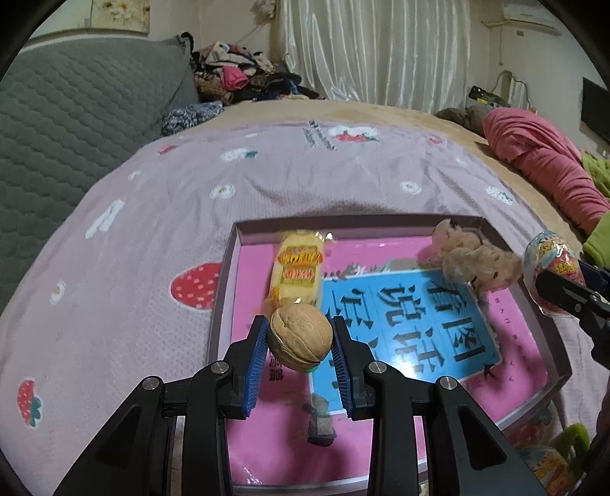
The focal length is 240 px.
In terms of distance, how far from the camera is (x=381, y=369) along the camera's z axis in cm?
7.5

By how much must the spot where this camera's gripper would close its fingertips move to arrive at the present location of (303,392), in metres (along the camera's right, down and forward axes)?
(0.002, 0.053, 0.011)

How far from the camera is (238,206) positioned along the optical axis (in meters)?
0.280

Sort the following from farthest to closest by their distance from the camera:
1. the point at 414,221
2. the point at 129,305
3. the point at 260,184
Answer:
the point at 260,184
the point at 414,221
the point at 129,305

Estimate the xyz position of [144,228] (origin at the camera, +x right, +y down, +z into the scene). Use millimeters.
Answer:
(-207, -43, 259)

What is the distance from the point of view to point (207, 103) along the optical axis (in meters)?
0.952

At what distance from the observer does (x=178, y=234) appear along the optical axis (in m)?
0.249

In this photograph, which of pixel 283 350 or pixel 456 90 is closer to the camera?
pixel 283 350

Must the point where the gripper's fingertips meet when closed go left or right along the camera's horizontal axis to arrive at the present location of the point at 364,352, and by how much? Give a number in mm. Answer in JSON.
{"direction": "right", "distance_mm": 26}

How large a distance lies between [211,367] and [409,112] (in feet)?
4.650

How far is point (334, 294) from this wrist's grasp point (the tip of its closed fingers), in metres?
0.073

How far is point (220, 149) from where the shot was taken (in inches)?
17.19

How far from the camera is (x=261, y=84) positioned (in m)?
1.233

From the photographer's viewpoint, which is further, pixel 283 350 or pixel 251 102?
pixel 251 102

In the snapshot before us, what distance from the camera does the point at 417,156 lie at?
1.358 ft

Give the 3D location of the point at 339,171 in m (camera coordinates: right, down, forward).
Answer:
(0.059, -0.139, 0.343)

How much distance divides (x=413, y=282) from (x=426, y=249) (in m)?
0.054

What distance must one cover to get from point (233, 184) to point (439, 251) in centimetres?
27.8

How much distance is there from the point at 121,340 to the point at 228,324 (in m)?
0.106

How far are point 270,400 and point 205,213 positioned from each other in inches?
8.90

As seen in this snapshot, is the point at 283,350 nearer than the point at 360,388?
No

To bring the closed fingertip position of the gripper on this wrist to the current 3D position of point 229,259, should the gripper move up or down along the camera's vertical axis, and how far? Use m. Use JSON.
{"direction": "up", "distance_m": 0.036}

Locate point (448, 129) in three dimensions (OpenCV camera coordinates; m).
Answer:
(0.688, -0.612, 0.813)

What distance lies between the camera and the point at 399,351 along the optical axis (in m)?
0.158

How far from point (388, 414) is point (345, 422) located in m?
0.091

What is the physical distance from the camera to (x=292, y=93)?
1419mm

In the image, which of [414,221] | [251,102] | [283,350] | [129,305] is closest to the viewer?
[283,350]
